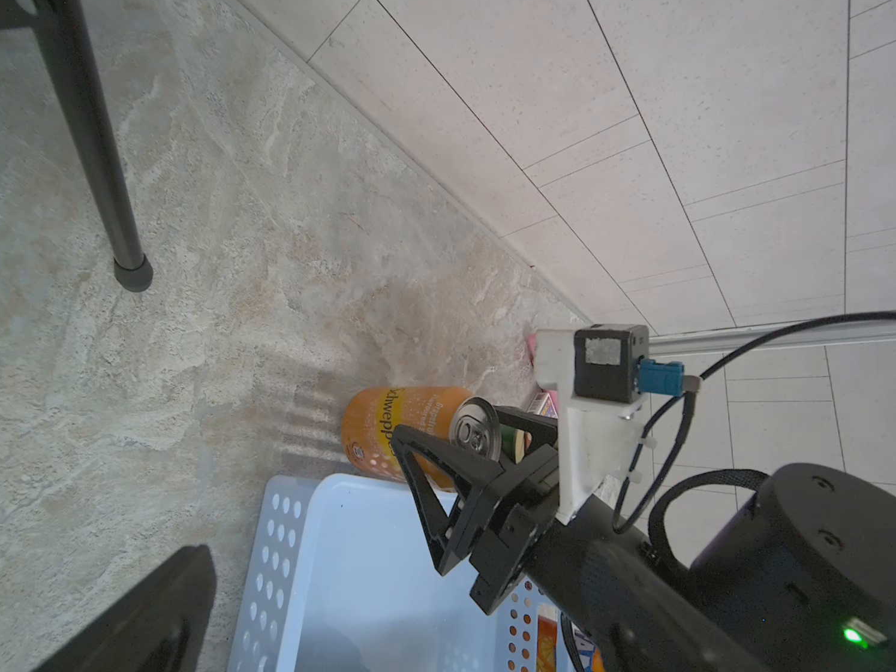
| lens-to-orange can distance | 25 cm |
| sideways offset of the orange can from fingertips | right 3 cm |
